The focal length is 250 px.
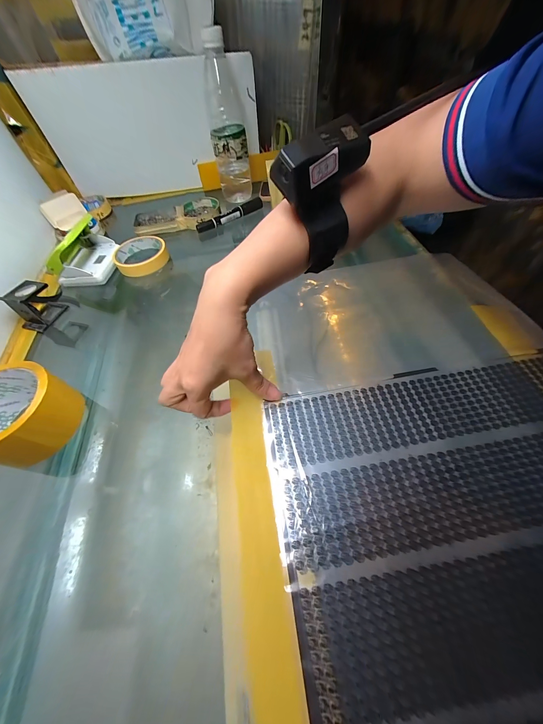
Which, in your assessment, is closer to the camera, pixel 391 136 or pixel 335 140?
pixel 335 140

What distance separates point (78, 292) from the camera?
1.451 ft

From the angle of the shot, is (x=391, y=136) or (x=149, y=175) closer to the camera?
(x=391, y=136)

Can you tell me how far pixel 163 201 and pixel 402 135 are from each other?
0.600m

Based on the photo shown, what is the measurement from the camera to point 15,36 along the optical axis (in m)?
0.534

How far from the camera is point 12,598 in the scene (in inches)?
12.14

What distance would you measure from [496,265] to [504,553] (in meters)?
1.369

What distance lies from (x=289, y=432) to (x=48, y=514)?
402mm

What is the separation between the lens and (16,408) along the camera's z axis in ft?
0.970

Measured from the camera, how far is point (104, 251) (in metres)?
0.459

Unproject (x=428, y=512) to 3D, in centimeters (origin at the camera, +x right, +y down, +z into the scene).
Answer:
(12.9, 12.4, 20.8)

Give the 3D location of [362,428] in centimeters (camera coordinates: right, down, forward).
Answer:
(9.0, 6.6, 25.1)

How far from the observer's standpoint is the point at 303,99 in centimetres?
59.4

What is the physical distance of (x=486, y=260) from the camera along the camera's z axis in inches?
44.24

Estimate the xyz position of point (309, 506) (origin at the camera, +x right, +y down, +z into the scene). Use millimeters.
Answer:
(33, 124, 217)

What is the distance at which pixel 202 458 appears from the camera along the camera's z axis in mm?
416

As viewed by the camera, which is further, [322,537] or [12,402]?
[12,402]

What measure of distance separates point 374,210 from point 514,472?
10.10 inches

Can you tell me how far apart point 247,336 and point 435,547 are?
223 millimetres

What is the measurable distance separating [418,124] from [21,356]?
1.719 ft

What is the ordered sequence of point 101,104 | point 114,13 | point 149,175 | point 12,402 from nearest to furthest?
1. point 12,402
2. point 114,13
3. point 101,104
4. point 149,175

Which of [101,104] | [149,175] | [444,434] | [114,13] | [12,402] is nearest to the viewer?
[444,434]

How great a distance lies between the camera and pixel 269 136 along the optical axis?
0.674m
